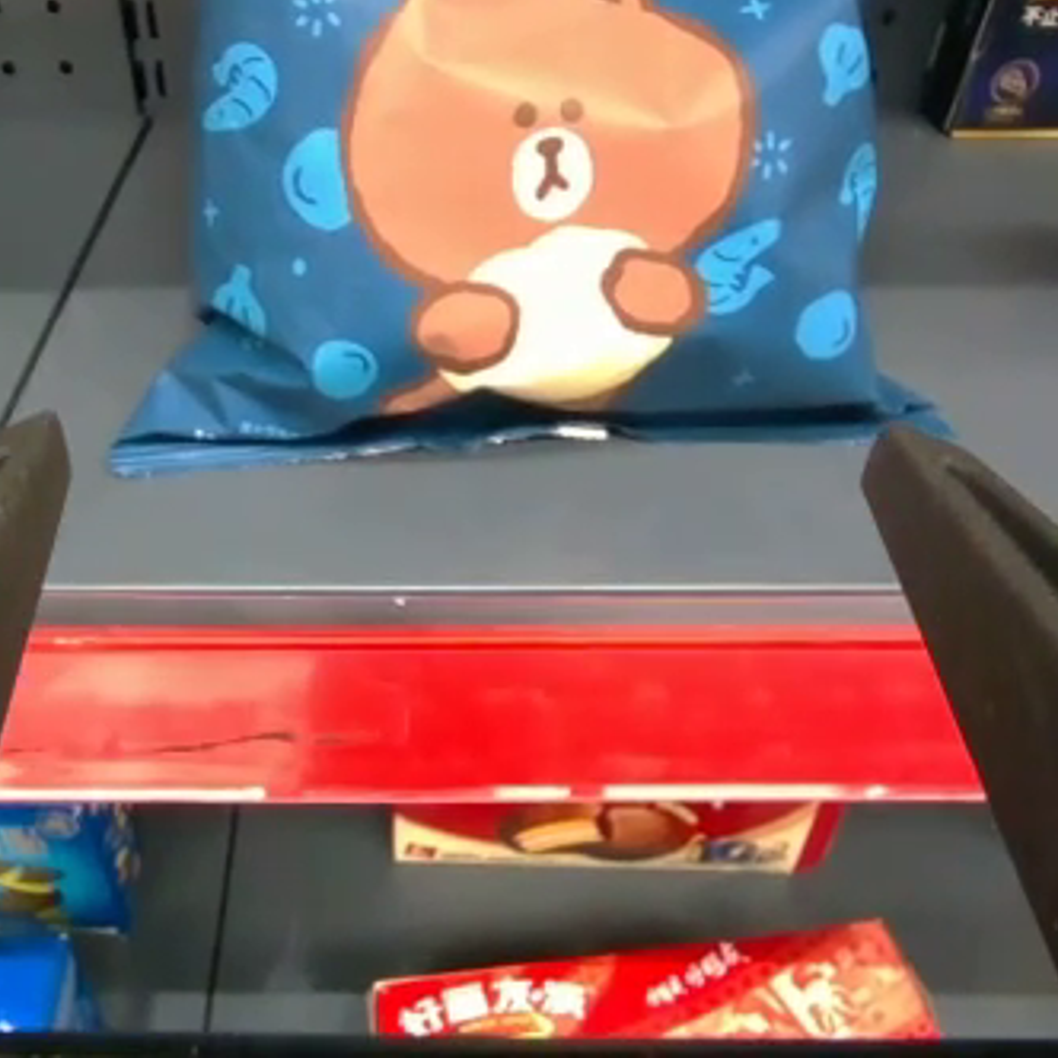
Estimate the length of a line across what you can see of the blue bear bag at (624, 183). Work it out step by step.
Real span ≈ 15.8 cm
Edge pixels: (200, 192), (878, 179)
Span in pixels = √((878 - 200)² + (192 - 179)²) = 678 px
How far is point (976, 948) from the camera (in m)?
0.587
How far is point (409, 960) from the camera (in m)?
0.577
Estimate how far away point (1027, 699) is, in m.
0.092
